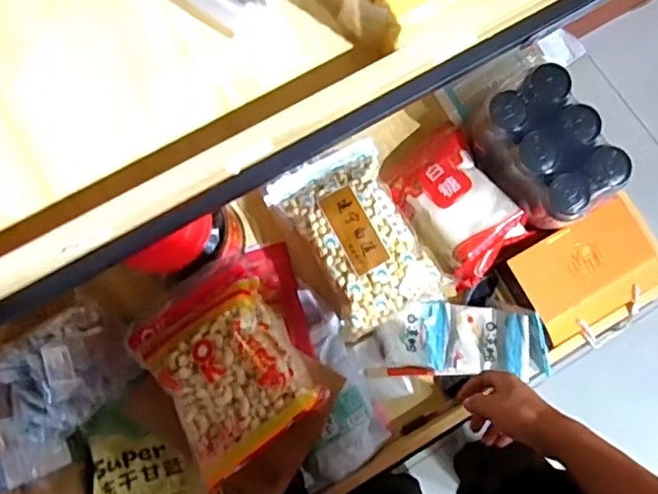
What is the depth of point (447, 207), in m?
0.783
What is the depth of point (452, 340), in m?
0.772
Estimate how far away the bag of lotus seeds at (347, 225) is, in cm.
72.9
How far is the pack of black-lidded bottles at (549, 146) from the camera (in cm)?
78.4
